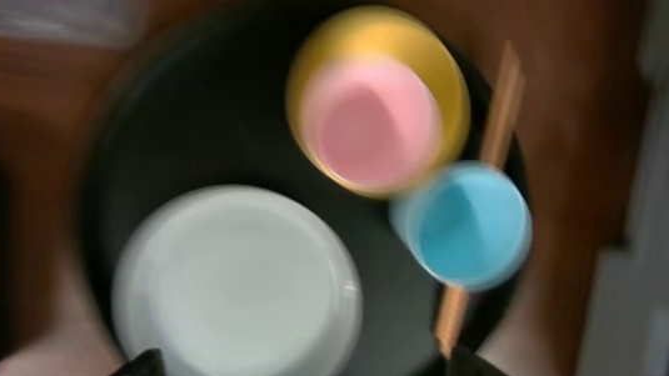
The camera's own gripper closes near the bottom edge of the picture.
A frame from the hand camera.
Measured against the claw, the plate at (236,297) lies left.
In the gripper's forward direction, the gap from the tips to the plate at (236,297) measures 20.8 cm.
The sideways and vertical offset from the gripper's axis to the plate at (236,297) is 6.2 cm left and 13.2 cm down.
